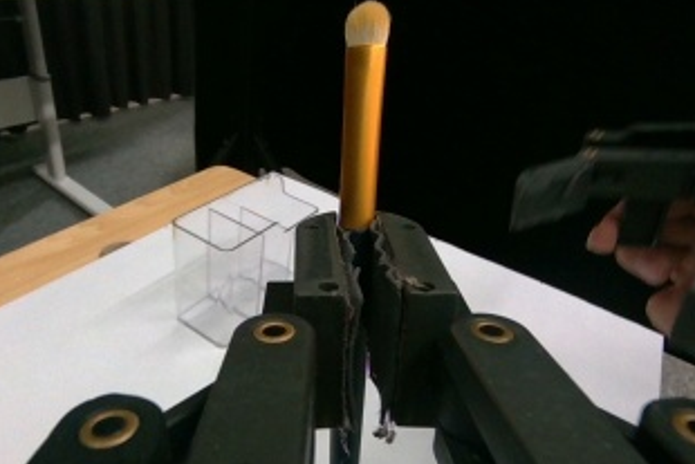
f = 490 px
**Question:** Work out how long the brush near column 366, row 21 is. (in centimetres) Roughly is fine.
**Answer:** Looks like 4 centimetres.

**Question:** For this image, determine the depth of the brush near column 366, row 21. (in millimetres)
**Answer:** Roughly 84 millimetres from the viewpoint.

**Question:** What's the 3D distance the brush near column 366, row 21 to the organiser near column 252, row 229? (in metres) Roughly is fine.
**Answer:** ~0.31 metres

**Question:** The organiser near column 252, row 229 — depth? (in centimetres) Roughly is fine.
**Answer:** Somewhere near 39 centimetres.

